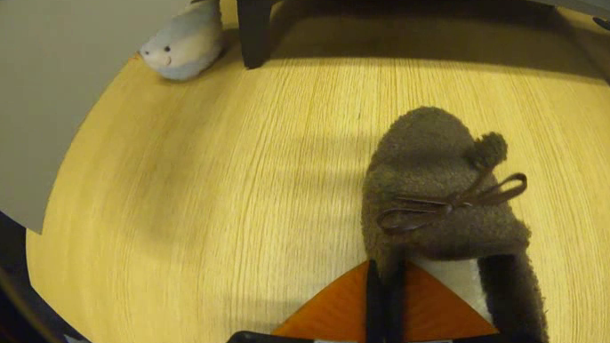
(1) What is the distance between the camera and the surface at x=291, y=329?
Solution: 0.091 m
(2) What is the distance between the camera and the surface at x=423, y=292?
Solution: 0.102 m
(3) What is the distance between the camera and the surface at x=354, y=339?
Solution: 0.081 m
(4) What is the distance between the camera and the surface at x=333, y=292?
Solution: 0.116 m
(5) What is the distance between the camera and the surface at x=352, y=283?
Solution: 0.123 m
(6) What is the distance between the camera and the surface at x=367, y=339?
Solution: 0.080 m
